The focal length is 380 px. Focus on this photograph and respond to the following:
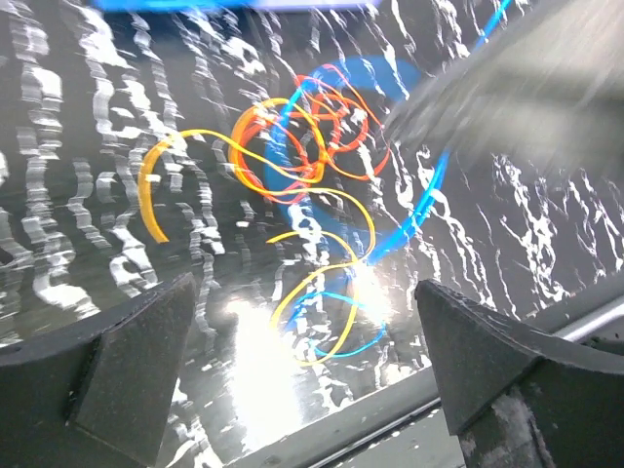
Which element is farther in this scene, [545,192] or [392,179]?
[545,192]

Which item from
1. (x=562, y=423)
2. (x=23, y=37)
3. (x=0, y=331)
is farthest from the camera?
(x=23, y=37)

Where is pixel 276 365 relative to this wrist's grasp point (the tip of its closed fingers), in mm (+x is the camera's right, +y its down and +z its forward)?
(-32, 98, 200)

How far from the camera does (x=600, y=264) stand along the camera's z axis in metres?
0.53

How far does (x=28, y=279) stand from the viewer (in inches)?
11.73

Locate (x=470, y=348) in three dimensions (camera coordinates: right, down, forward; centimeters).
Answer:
(4.3, 3.1, 10.4)

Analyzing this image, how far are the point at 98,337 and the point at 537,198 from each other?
561 mm

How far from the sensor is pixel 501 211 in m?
0.48

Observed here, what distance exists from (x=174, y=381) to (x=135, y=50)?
358 millimetres

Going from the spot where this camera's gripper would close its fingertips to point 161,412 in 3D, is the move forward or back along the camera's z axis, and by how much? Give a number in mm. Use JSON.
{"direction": "back", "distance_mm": 36}

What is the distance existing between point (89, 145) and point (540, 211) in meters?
0.54

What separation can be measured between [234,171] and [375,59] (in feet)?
0.78

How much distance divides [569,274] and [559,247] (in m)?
0.04

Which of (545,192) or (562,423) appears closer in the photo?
(562,423)

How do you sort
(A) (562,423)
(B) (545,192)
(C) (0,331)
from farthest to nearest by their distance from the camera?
(B) (545,192) > (C) (0,331) > (A) (562,423)

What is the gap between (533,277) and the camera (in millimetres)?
479

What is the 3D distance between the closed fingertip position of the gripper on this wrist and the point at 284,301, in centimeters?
22.1

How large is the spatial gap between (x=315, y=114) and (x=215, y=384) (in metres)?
0.29

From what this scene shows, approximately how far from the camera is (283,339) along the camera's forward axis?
1.169ft

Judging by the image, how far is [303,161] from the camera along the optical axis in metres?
0.40

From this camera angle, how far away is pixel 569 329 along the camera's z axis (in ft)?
1.58

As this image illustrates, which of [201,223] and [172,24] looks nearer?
[201,223]

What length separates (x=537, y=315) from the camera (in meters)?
0.47

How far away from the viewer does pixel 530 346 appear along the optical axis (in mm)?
82

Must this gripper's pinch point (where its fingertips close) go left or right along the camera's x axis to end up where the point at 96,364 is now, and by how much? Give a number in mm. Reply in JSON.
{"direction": "left", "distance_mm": 42}

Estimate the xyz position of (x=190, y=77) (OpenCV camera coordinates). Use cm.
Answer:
(-12.3, -16.1, 38.0)

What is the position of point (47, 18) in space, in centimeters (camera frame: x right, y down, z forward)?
(-24.4, -20.1, 34.5)
